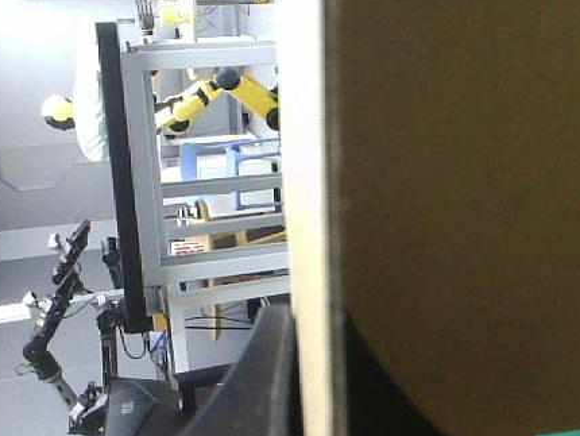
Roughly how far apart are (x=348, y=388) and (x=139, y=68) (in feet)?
3.279

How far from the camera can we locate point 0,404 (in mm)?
3783

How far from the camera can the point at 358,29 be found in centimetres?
7.9

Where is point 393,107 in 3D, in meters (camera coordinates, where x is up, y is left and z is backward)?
(0.014, -0.013, -0.083)

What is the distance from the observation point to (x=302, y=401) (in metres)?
0.102

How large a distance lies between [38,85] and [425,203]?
477.9cm

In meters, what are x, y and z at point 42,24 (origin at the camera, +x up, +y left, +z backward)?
(1.277, 1.632, -4.382)

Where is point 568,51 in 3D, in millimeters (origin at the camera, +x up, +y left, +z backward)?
(21, -35, -82)

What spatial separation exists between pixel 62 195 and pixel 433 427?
16.097 ft

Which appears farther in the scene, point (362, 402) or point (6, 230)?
point (6, 230)

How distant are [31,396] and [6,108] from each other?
73.49 inches

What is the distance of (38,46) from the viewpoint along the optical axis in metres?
4.403

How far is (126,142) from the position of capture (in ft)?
3.420

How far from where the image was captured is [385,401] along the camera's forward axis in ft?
0.276

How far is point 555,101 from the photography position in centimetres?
8.4

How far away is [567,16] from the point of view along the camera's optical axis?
8.1 cm

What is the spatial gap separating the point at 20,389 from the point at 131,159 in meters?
3.272

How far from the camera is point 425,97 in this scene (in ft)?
0.271

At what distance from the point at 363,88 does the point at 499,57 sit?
0.057ft
